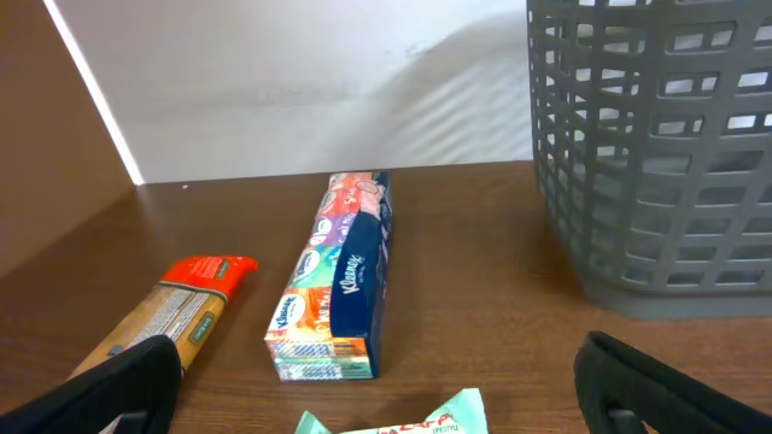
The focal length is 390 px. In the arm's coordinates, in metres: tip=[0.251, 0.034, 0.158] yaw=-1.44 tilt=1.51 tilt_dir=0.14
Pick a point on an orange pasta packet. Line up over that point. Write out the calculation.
Orange pasta packet: pixel (169, 316)
Where the gripper would land: below the picture
Offset right in the picture ≈ -0.198 m
Offset up in the picture ≈ 0.176 m
Picture right, in the arm's axes = (cos(yaw), sin(yaw)) = (cos(-1.44), sin(-1.44)) = (0.130, -0.991)
Picture up, in the arm's axes = (-sin(yaw), cos(yaw)) = (0.991, 0.130)
Move = offset right × picture right + offset up × picture up = -0.198 × (0.130, -0.991) + 0.176 × (0.991, 0.130) = (0.149, 0.219) m
Target = tip + move = (0.251, 0.034) + (0.149, 0.219) = (0.400, 0.253) m
Distance to move = √(0.149² + 0.219²) = 0.265 m
Lined up before the move (within 0.02 m)? 0.265 ≥ 0.02, so no
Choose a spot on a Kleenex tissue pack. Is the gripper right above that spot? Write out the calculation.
Kleenex tissue pack: pixel (338, 280)
Where the gripper would land: below the picture
Offset right in the picture ≈ -0.050 m
Offset up in the picture ≈ 0.174 m
Picture right, in the arm's axes = (cos(yaw), sin(yaw)) = (cos(-1.44), sin(-1.44)) = (0.130, -0.991)
Picture up, in the arm's axes = (-sin(yaw), cos(yaw)) = (0.991, 0.130)
Move = offset right × picture right + offset up × picture up = -0.050 × (0.130, -0.991) + 0.174 × (0.991, 0.130) = (0.166, 0.072) m
Target = tip + move = (0.251, 0.034) + (0.166, 0.072) = (0.417, 0.106) m
Distance to move = √(0.166² + 0.072²) = 0.181 m
Lined up (within 0.02 m)? 0.181 ≥ 0.02, so no
